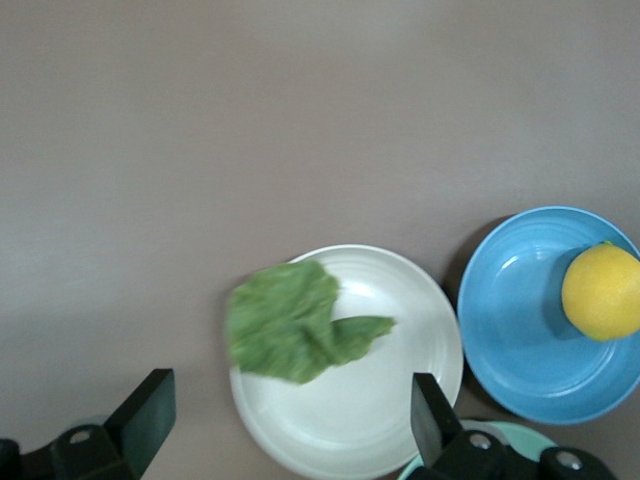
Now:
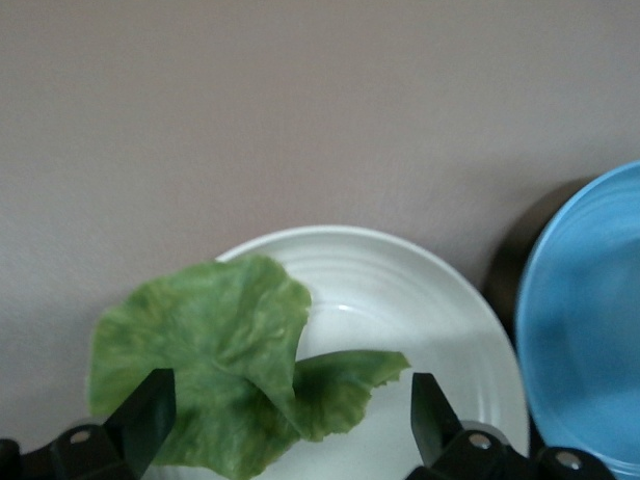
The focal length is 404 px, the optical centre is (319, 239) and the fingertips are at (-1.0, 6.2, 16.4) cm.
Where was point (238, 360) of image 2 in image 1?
[299, 317]
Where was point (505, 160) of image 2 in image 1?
[459, 204]
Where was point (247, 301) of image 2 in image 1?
[305, 285]
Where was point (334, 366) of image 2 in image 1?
[352, 324]
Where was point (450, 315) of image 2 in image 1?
[421, 298]
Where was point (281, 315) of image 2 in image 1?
[323, 293]
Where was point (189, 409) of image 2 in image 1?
[272, 345]
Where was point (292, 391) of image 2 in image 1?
[328, 336]
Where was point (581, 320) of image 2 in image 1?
[499, 301]
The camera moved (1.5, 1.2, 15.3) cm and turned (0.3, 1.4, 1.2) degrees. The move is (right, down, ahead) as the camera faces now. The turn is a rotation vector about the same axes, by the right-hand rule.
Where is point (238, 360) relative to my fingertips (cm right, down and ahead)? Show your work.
Same point in image 1: (299, 317)
Lens distortion: small
Corrected for the turn = (299, 317) rotated by (-0.3, -1.4, -1.2) degrees = (291, 320)
Shift in x = 291 - 238 = 53 px
Pixels from centre = 291 - 319 = -28 px
Depth = (focal length * move right - pixels from centre * move ahead) / shift = (404 * 1.5 - (-28) * 15.3) / 53 = (606 - (-428.4)) / 53 = 1034.4 / 53 = 19.5 cm
Right of the camera = (x - centre x) * depth / focal length = (238 - 319) * 19.5 / 404 = -3.9 cm
Down from the camera = (y - centre y) * depth / focal length = (360 - 239) * 19.5 / 404 = 5.8 cm
From the fingertips = (right, down, depth) - fingertips = (-3.9, 5.8, 19.5) - (-1.0, 6.2, 16.4) = (-2.9, -0.4, 3.1) cm
Between the fingers? no
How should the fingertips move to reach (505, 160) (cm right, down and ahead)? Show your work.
Same point in image 1: (459, 204)
Lens distortion: small
Corrected for the turn = (459, 204) rotated by (-0.3, -1.4, -1.2) degrees = (447, 204)
Shift in x = 447 - 505 = -58 px
Pixels from centre = 447 - 319 = 128 px
Depth = (focal length * move right - pixels from centre * move ahead) / shift = (404 * 1.5 - 128 * 15.3) / (-58) = (606 - 1958.4) / (-58) = -1352.4 / (-58) = 23.3 cm
Right of the camera = (x - centre x) * depth / focal length = (505 - 319) * 23.3 / 404 = 10.7 cm
Down from the camera = (y - centre y) * depth / focal length = (160 - 239) * 23.3 / 404 = -4.6 cm
From the fingertips = (right, down, depth) - fingertips = (10.7, -4.6, 23.3) - (-1.0, 6.2, 16.4) = (11.7, -10.8, 6.9) cm
Between the fingers? no
